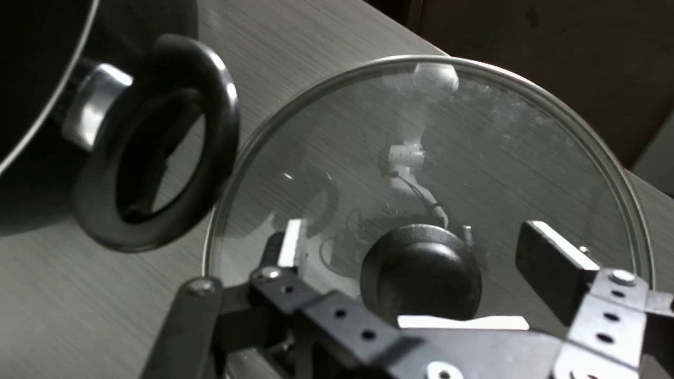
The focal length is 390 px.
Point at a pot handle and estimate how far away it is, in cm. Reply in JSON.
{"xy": [181, 87], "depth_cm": 13.6}
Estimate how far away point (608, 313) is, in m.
0.093
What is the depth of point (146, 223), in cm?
13.1
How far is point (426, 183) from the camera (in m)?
0.228
